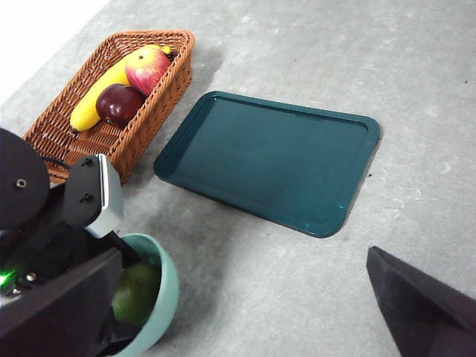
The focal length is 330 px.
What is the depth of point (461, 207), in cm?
32.1
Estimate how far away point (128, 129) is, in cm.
42.7
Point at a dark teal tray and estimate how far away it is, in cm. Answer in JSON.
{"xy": [285, 163], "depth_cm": 40.4}
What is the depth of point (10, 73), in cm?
71.0
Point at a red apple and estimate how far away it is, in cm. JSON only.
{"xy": [149, 62], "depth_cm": 48.4}
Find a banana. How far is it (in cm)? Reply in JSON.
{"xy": [85, 117], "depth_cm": 50.1}
